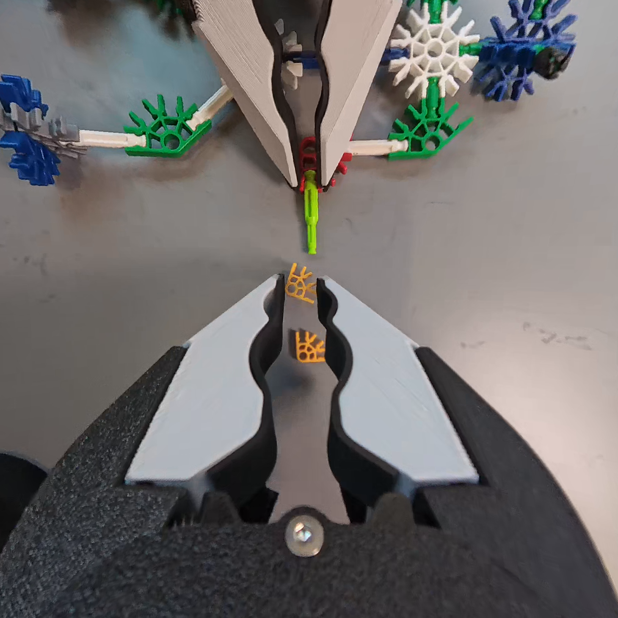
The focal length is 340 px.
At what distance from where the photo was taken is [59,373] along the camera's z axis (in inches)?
6.12

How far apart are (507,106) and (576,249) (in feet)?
0.254

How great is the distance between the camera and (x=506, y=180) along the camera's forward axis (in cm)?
16.8

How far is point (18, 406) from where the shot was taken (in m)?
0.154

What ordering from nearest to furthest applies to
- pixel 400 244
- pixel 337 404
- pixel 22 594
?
pixel 22 594
pixel 337 404
pixel 400 244

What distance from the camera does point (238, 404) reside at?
78 mm

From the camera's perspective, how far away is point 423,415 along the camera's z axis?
0.076 m

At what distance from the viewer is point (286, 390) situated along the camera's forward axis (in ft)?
0.533

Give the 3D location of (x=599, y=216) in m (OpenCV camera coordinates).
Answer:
(0.142, -0.045, 0.171)

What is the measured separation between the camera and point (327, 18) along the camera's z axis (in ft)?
0.347

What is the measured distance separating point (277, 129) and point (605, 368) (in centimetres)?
19.1

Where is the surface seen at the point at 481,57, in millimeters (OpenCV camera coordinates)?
(73, -107, 149)

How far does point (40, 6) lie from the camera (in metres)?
0.153

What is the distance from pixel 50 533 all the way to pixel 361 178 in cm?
16.2

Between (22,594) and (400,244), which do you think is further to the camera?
(400,244)

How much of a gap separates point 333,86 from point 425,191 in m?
0.070

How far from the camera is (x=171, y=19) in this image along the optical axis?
0.157m

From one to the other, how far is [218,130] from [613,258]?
0.201 m

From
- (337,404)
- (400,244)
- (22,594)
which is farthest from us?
(400,244)

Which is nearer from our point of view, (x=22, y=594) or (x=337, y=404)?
(x=22, y=594)

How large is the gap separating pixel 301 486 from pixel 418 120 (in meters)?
0.177

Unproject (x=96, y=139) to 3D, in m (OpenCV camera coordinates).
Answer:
(-0.088, -0.069, 0.141)
